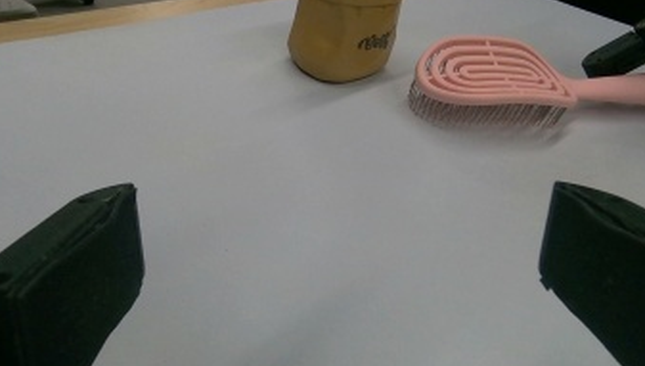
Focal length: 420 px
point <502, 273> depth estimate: 20.4 centimetres.
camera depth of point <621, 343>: 7.7 centimetres.
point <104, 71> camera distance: 29.1 centimetres.
